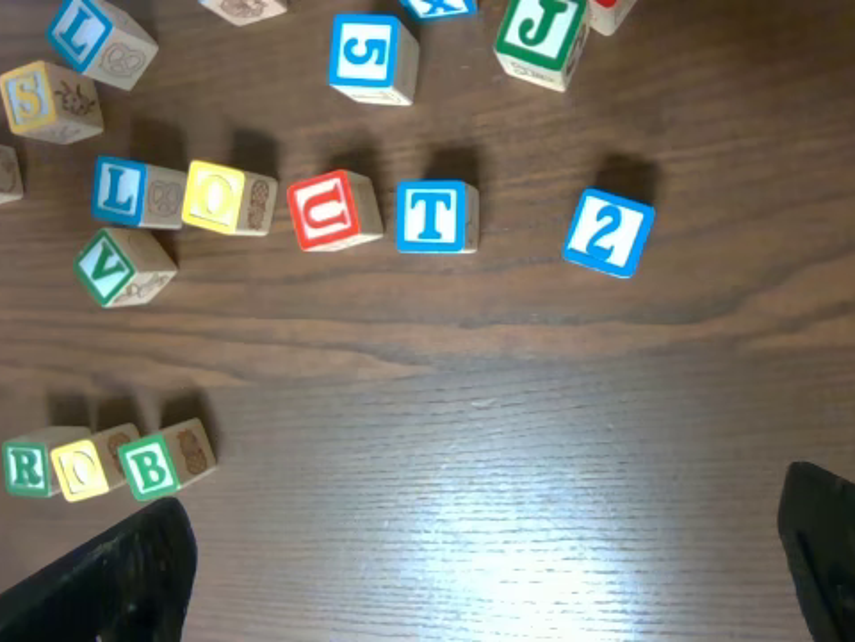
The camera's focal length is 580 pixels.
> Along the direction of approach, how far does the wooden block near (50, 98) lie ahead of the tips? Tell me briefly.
0.230 meters in the pointing direction.
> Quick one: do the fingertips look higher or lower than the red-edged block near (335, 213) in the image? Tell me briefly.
In the image, the fingertips appear lower than the red-edged block near (335, 213).
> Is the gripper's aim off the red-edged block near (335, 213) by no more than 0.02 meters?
No
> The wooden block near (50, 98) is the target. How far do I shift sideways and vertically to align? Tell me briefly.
Approximately 0.208 meters to the left and 0.052 meters up.
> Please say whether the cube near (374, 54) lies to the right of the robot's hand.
No
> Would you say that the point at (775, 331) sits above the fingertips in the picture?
Yes.
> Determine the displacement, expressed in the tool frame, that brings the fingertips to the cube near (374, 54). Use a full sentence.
The gripper should go 0.040 meters to the left, 0.072 meters up and 0.198 meters forward.
